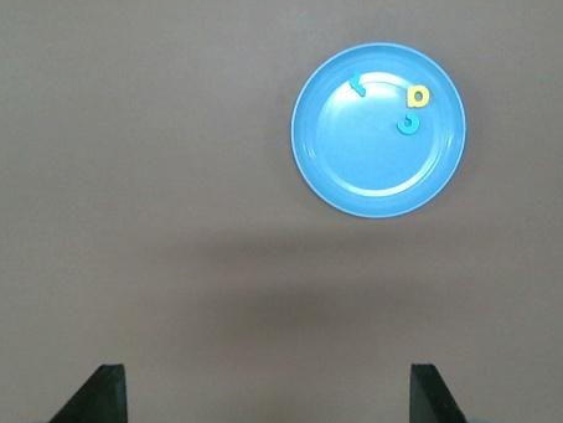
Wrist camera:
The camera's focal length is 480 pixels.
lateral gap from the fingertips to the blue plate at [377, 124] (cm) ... right: 10.0
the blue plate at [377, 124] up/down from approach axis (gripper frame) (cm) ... up: 10.6
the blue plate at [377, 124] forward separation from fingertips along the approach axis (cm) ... 40.8
